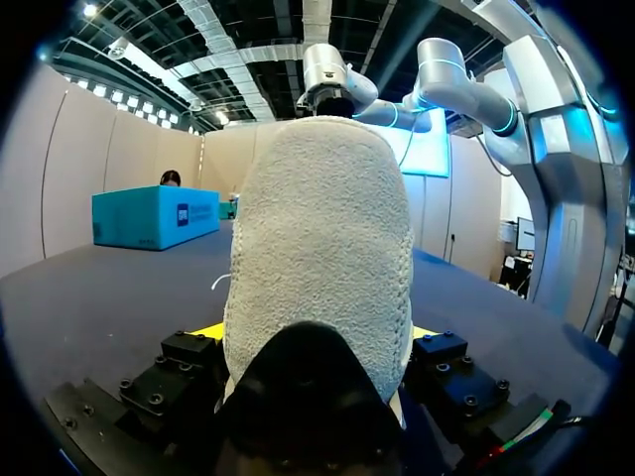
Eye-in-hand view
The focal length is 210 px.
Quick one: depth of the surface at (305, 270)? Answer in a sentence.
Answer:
Relative to the camera, the surface at (305, 270) sits at a depth of 5 cm.
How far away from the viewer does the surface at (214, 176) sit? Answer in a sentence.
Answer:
The photo places the surface at (214, 176) at a depth of 238 cm.
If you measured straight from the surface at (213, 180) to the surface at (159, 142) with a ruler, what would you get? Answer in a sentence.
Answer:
A string stretched from the surface at (213, 180) to the surface at (159, 142) would measure 92 cm.
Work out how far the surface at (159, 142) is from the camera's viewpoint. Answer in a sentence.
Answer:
The photo places the surface at (159, 142) at a depth of 173 cm.
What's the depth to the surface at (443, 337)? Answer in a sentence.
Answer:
Measured from the camera, the surface at (443, 337) is 7 cm away.
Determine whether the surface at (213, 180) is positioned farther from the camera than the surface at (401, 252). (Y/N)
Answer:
Y
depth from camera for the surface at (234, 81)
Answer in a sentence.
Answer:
The z-distance from the camera to the surface at (234, 81) is 369 cm.
